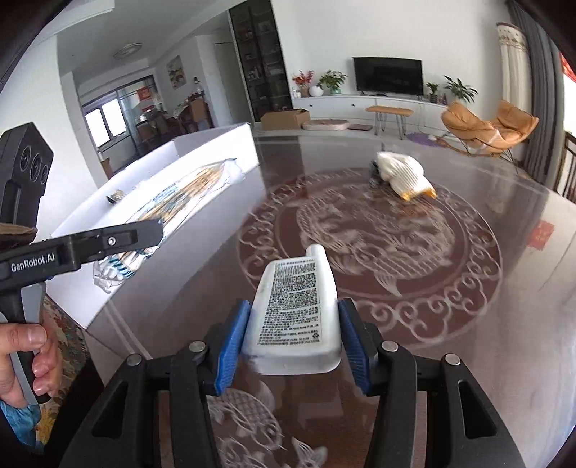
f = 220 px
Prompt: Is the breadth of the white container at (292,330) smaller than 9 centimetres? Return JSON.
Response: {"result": true}

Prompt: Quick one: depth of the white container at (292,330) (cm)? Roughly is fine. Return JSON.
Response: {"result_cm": 10}

